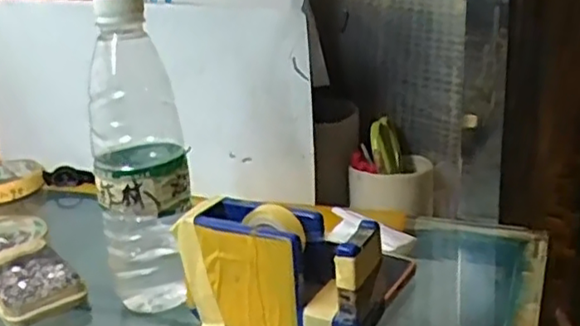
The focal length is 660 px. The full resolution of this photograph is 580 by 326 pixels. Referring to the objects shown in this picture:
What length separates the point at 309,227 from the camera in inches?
17.37

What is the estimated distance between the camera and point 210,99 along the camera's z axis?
0.65 metres

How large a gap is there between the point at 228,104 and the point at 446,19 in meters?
0.23

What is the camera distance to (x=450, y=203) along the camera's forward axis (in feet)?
2.17

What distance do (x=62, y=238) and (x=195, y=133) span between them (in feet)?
0.78

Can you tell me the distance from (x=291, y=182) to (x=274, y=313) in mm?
234

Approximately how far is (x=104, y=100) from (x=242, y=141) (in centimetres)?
21.7

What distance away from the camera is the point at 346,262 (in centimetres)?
39.3

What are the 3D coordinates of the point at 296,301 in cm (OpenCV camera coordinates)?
(0.4, 8.9, 42.5)

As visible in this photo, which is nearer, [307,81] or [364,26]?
[307,81]

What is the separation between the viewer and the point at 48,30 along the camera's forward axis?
70.7cm

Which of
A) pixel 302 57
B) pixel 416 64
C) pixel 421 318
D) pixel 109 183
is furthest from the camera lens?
pixel 421 318

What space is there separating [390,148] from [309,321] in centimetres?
29.2

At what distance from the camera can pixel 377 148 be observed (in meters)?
0.65

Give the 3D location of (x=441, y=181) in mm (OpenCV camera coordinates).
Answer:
(150, 18, 649)

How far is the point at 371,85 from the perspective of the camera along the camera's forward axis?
2.327ft

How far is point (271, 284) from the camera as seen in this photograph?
429mm

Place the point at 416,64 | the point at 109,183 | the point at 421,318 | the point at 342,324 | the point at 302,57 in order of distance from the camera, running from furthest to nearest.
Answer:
the point at 421,318 > the point at 416,64 > the point at 302,57 > the point at 109,183 > the point at 342,324

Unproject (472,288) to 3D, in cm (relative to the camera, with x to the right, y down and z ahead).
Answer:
(17.1, 11.7, 61.5)

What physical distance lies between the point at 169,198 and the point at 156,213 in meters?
0.01

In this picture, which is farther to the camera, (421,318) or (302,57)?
(421,318)

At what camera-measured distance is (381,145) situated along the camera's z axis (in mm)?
659

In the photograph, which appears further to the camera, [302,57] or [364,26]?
[364,26]
